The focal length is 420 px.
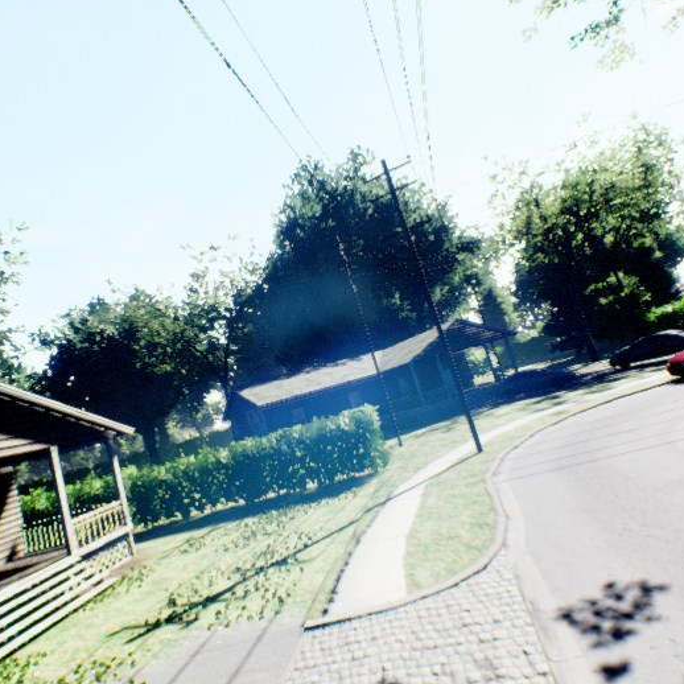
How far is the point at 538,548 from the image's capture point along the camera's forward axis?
7.40m

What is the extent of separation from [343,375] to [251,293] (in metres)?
18.4

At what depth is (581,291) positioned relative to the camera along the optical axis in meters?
54.9

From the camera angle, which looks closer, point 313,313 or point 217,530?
point 217,530

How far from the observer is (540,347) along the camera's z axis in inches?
3144

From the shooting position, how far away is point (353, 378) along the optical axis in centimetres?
3305

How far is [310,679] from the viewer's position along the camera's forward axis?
5415 millimetres

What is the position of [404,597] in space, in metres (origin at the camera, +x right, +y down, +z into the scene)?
(0.97, 4.05, 6.73)

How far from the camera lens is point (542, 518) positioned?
8666 mm

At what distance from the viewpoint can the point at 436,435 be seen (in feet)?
74.7

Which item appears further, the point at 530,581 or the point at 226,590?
the point at 226,590

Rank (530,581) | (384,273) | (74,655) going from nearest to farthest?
(530,581)
(74,655)
(384,273)

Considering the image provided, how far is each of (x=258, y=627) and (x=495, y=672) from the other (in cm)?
419

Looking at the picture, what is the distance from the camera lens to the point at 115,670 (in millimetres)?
6770

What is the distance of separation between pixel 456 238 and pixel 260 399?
42.8m

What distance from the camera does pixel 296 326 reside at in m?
46.1

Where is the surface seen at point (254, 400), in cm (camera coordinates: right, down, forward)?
(-642, 425, 3003)

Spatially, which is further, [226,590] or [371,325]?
[371,325]

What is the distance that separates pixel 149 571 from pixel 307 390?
19.4 meters

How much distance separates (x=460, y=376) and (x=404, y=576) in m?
33.4

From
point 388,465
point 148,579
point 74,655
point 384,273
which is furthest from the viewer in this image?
point 384,273

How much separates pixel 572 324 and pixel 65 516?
5616 centimetres

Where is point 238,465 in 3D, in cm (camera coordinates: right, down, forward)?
(-460, 543, 1818)
